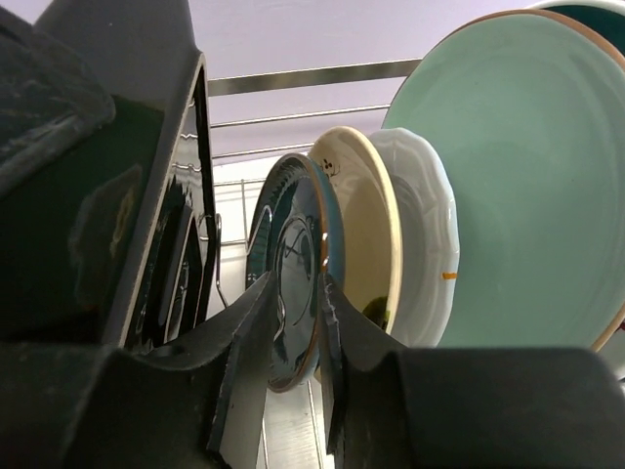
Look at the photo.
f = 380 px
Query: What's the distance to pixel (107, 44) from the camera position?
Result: approximately 0.091 metres
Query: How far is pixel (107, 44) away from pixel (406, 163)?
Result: approximately 0.145 metres
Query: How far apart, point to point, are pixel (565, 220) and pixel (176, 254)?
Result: approximately 0.151 metres
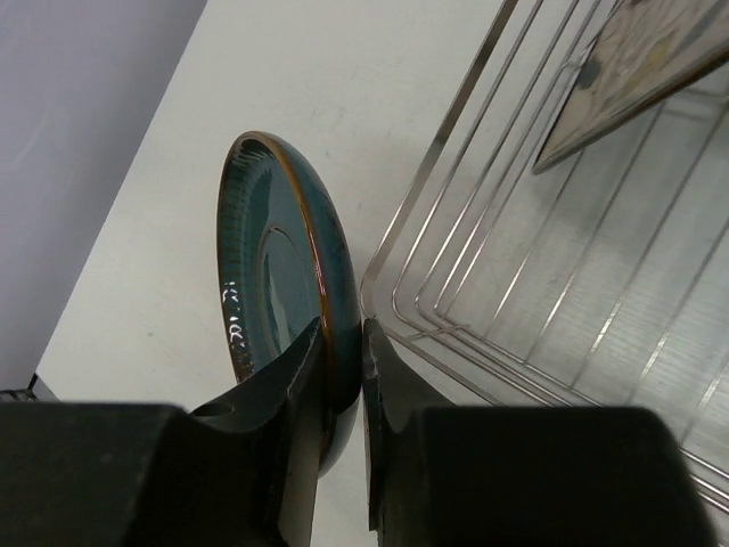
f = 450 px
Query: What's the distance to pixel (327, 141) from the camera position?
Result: approximately 0.411 metres
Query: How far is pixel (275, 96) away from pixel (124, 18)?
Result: approximately 0.231 metres
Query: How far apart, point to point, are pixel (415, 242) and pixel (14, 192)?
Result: approximately 0.463 metres
